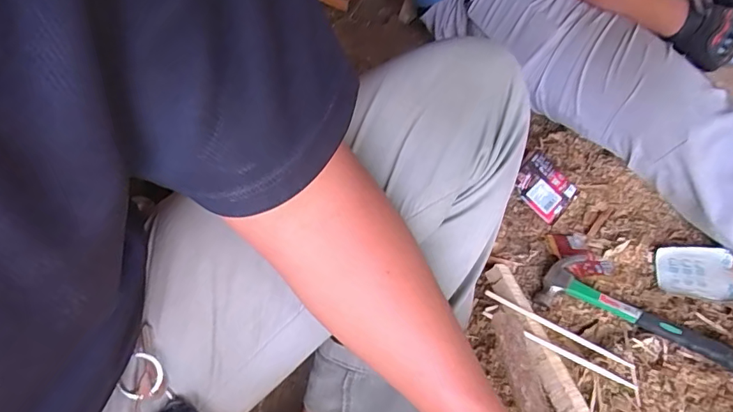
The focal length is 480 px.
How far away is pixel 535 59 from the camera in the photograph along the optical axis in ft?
2.254

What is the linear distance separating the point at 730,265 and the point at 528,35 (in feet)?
1.394

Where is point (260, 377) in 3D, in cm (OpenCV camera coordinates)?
(-8.4, 13.6, 38.7)

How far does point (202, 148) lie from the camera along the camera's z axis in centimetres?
22.3

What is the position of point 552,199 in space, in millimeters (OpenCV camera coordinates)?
(286, -11, 725)

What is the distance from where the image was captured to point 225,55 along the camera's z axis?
0.644 ft

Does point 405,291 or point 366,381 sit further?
point 366,381

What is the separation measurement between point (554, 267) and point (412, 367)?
400 mm

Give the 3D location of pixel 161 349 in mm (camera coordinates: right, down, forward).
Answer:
(-147, 103, 351)

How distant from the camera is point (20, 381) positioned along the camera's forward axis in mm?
196

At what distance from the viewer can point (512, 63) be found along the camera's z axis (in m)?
0.385

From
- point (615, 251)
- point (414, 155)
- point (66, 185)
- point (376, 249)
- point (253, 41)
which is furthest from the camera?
point (615, 251)

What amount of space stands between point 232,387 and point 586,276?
496mm

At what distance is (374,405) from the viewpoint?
0.436m

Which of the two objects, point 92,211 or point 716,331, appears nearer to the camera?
point 92,211

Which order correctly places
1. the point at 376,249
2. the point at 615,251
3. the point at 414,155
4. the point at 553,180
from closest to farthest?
1. the point at 376,249
2. the point at 414,155
3. the point at 615,251
4. the point at 553,180

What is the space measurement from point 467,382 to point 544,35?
54.8cm

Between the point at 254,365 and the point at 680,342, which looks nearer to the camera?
the point at 254,365

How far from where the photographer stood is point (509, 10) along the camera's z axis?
740mm

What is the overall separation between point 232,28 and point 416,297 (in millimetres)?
197

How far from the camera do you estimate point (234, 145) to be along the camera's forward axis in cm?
22.6

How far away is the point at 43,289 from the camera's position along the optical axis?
185 millimetres

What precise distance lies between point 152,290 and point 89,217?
17.6cm
